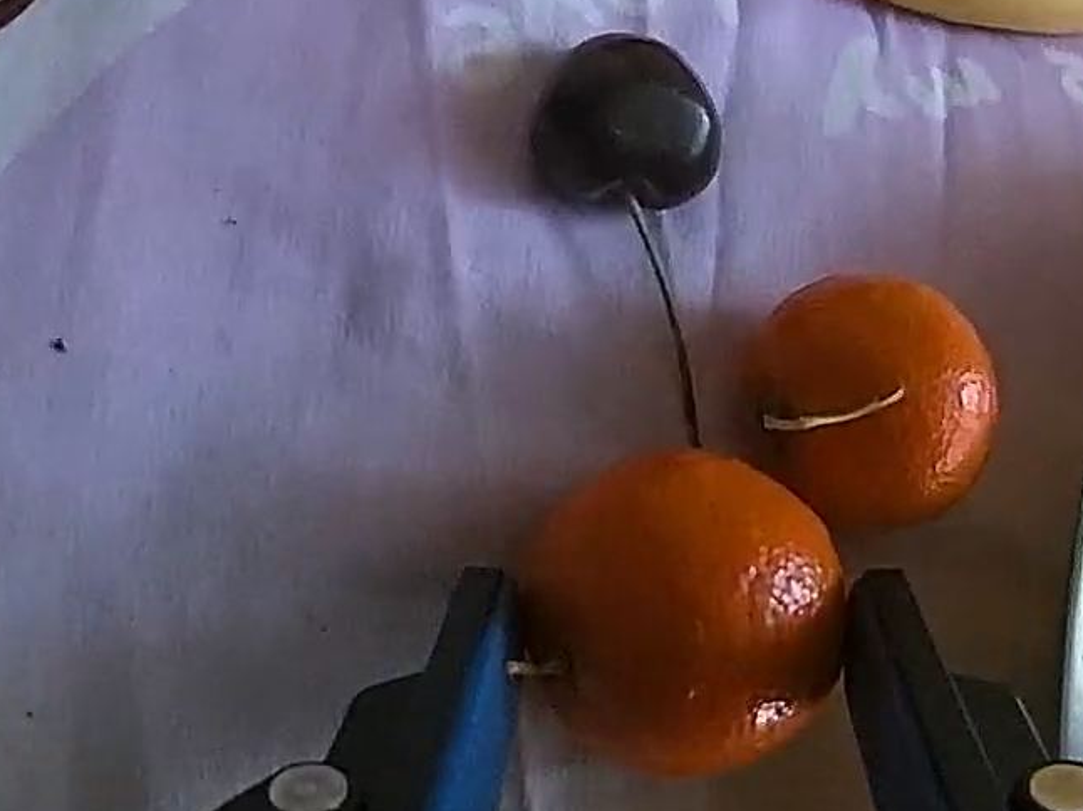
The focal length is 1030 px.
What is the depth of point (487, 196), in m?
0.148
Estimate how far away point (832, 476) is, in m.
0.134
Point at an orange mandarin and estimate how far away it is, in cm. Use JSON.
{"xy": [688, 610], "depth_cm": 10.9}
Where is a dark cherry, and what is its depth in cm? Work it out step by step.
Pixel: (624, 143)
Opposite edges: (534, 118), (722, 125)
Apparent span = √((722 - 534)² + (125 - 118)²) = 188 px
Physical span ≈ 2.7 cm
Distance from the camera = focal length × physical span / apparent span = 1030 × 2.7 / 188 = 14.8 cm
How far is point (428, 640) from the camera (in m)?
0.128
